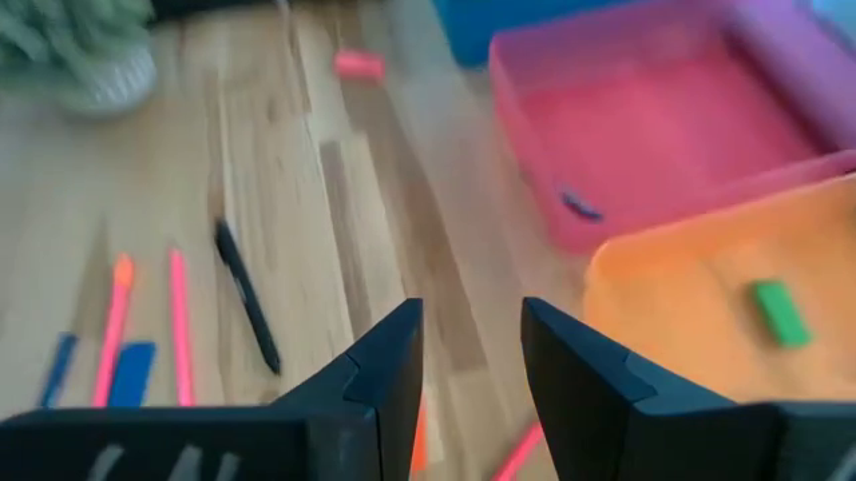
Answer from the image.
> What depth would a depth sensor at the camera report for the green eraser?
approximately 299 mm
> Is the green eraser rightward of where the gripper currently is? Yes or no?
yes
